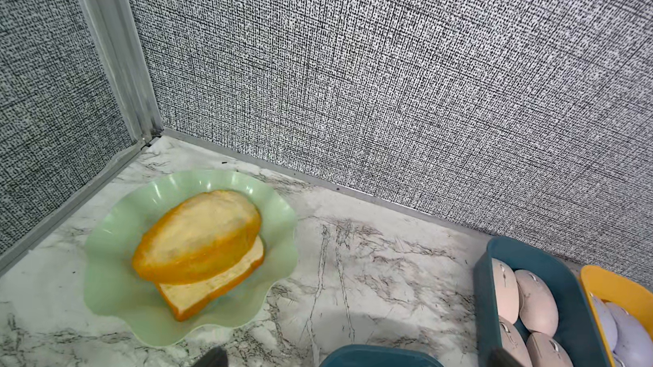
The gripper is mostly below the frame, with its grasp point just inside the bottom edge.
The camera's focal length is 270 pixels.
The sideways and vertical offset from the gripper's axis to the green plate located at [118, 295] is 24.1cm to the left and 11.6cm down.
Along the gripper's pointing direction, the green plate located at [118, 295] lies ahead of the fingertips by 15.0cm.
